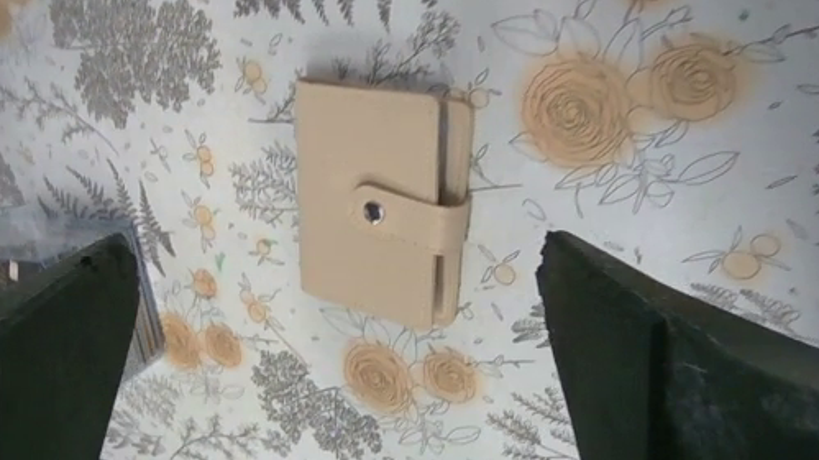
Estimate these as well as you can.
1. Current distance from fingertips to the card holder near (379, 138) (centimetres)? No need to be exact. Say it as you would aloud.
fifteen centimetres
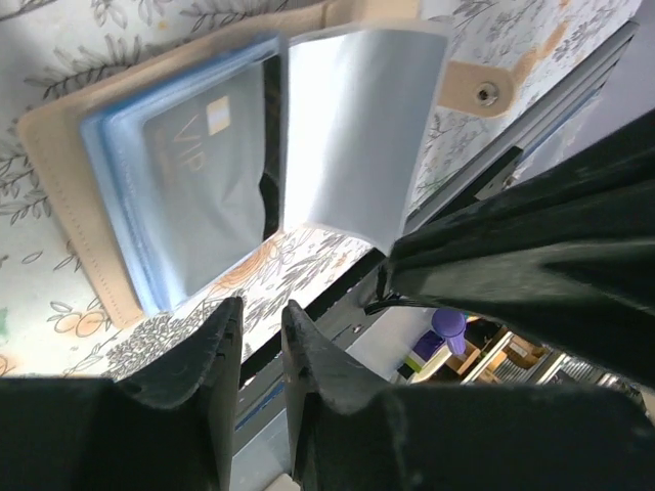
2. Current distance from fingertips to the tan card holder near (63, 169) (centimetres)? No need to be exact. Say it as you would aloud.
seven centimetres
